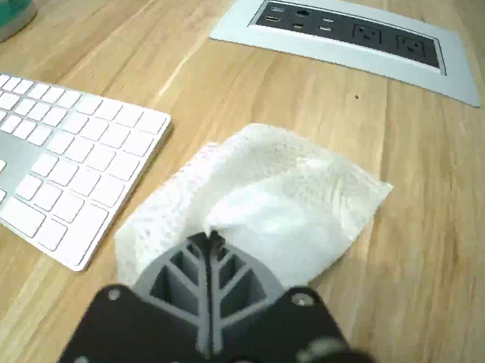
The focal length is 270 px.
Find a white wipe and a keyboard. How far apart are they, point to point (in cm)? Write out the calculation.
White wipe: at (285, 199), depth ≈ 13.3 cm
Keyboard: at (49, 159), depth ≈ 17.9 cm
Gap across the image ≈ 15.0 cm
Depth gap = 17.9 - 13.3 = 4.6 cm
Distance = sqrt(gap across the image^2 + depth gap^2) = sqrt(15.0^2 + 4.6^2) = 15.7 cm
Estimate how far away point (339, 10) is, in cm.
26.0
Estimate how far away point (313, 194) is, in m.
0.137
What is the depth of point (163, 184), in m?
0.168
